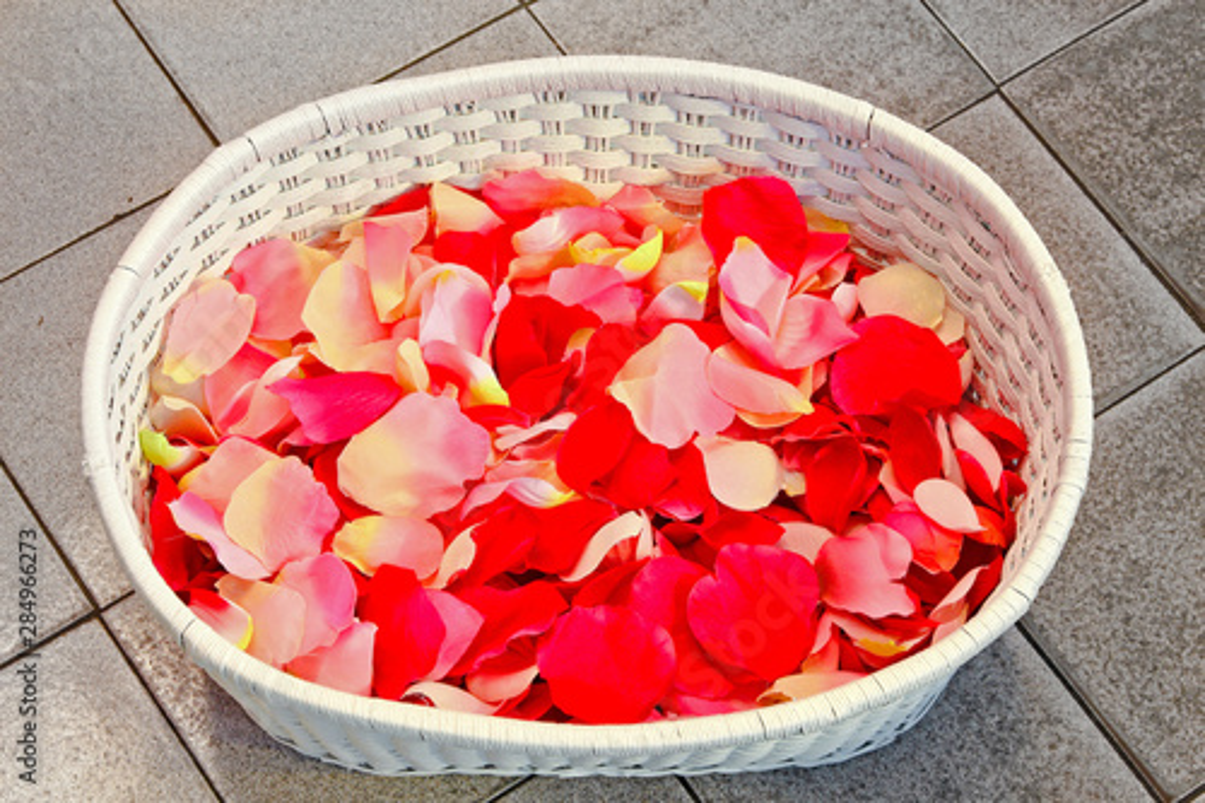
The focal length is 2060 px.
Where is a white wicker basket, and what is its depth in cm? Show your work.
Location: (606, 150)
Edge pixels: (85, 367), (1083, 353)
Apparent span = √((1083 − 85)² + (367 − 353)²) = 998 px
Real span ≈ 44.2 cm
Distance = focal length × real span / apparent span = 2060 × 44.2 / 998 = 91.2 cm
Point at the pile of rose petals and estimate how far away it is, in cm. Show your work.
Location: (577, 454)
Edge pixels: (143, 447), (1018, 461)
Apparent span = √((1018 − 143)² + (461 − 447)²) = 875 px
Real span ≈ 38.0 cm
Distance = focal length × real span / apparent span = 2060 × 38.0 / 875 = 89.5 cm
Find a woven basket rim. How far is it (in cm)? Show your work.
Location: (582, 736)
Edge pixels: (83, 382), (1088, 432)
Apparent span = √((1088 − 83)² + (432 − 382)²) = 1006 px
Real span ≈ 40.9 cm
Distance = focal length × real span / apparent span = 2060 × 40.9 / 1006 = 83.8 cm
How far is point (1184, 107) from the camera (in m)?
1.092
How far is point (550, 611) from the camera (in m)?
0.868
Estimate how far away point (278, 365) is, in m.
0.917
